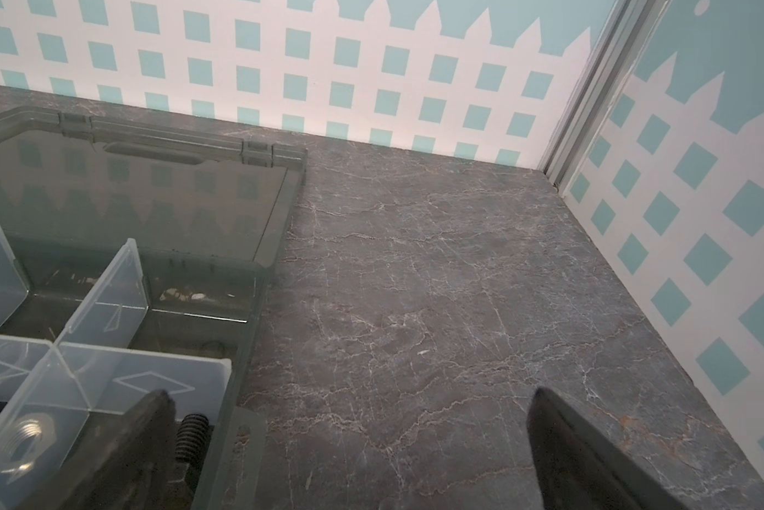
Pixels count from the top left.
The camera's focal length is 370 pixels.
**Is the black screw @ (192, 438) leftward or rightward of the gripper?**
For the black screw @ (192, 438), it's left.

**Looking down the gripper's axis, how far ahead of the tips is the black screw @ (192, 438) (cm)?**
Estimated 4.6 centimeters.

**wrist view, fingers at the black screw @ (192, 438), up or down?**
Shift down, then it points at the black screw @ (192, 438).

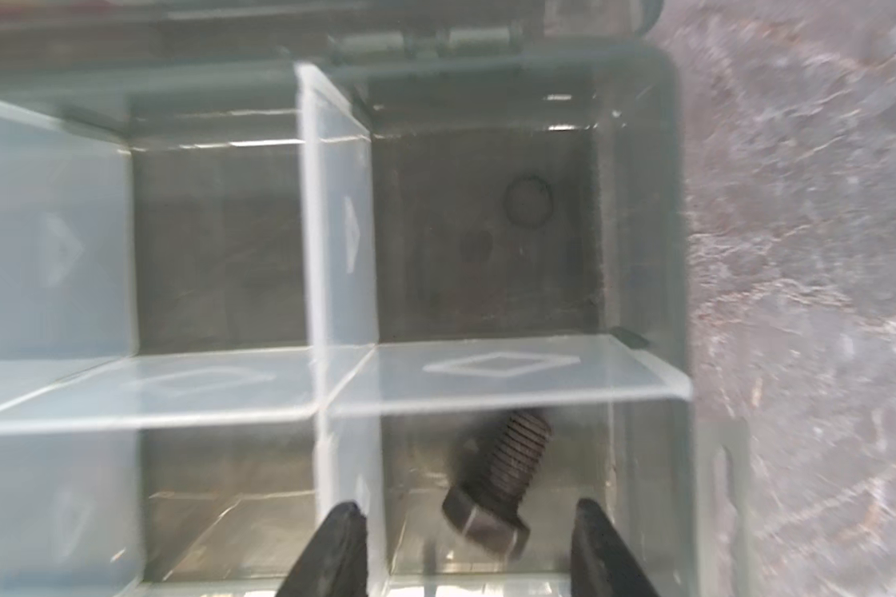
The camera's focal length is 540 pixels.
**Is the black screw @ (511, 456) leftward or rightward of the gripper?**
For the black screw @ (511, 456), it's right.

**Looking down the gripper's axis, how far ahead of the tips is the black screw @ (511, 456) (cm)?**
Estimated 4.8 centimeters.

